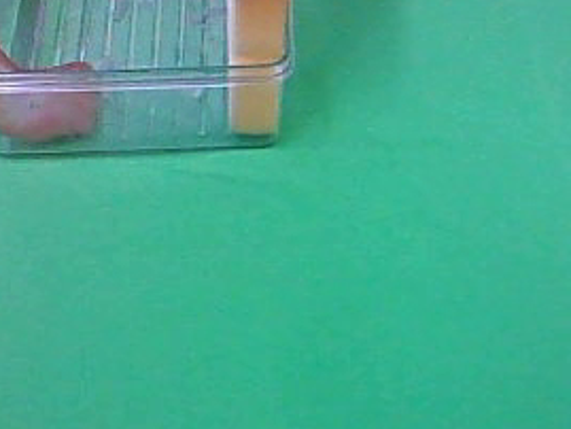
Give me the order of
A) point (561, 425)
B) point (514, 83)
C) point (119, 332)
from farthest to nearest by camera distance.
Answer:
point (514, 83)
point (119, 332)
point (561, 425)

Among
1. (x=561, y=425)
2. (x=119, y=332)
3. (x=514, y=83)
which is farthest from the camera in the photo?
(x=514, y=83)

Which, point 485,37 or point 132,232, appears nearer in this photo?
point 132,232

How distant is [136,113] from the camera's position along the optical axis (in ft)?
1.350

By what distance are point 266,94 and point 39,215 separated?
0.099 metres

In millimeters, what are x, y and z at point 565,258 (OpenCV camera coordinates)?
(101, 16, 386)

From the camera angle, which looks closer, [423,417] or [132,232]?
[423,417]

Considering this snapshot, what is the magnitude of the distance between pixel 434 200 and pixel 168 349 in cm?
11.6

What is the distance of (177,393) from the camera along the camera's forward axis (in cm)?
35.8

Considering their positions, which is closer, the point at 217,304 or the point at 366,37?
the point at 217,304

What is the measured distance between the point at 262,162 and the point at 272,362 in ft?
0.301

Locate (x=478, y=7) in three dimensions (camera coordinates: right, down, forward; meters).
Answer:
(0.084, -0.089, 0.469)

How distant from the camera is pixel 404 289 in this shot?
0.380 metres

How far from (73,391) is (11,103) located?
0.115m

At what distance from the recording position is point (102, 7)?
481 millimetres

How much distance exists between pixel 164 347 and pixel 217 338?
19 millimetres

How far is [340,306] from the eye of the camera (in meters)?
0.377

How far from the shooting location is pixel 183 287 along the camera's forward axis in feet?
1.265

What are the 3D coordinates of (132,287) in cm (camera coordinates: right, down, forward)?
(-5.6, 2.7, 38.6)

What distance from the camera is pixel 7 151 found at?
428 mm

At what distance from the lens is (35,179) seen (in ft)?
1.380

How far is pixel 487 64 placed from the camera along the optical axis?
447 millimetres

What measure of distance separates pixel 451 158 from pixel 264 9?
9.7 cm
